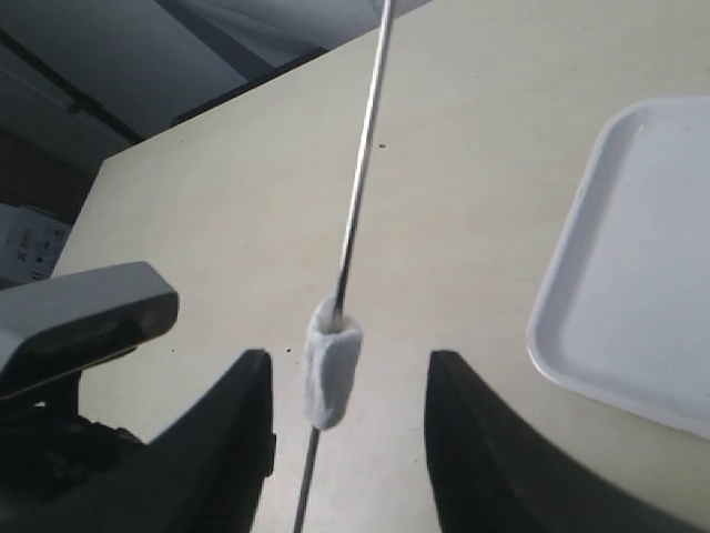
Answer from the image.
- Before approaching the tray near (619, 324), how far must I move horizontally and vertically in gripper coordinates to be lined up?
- 15.5 cm to the right and 8.1 cm down
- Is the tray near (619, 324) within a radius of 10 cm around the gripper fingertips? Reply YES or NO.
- NO
